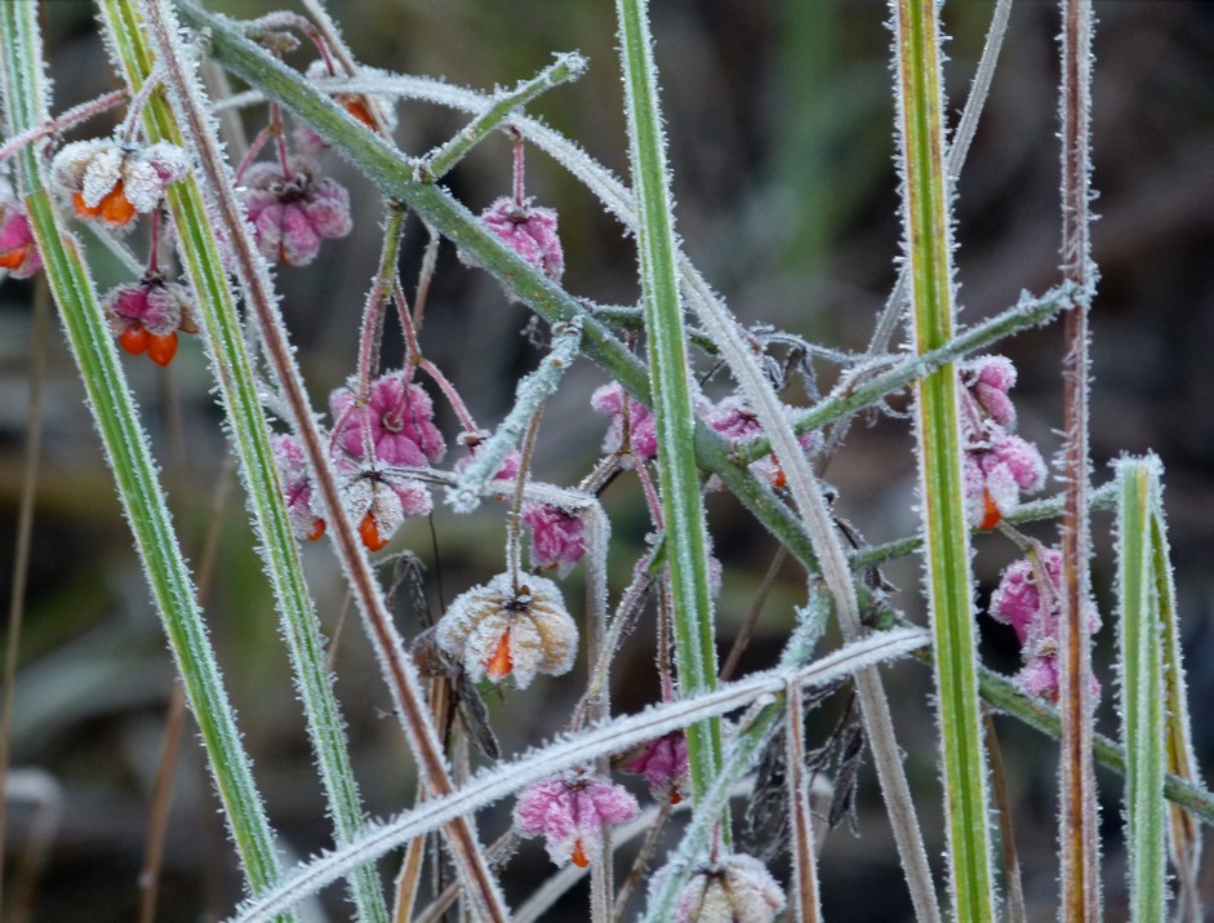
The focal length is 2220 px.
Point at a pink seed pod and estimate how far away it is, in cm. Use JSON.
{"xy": [573, 815], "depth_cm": 23.2}
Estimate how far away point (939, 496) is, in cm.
22.0
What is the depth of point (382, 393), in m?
0.256
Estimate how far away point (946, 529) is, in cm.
22.0
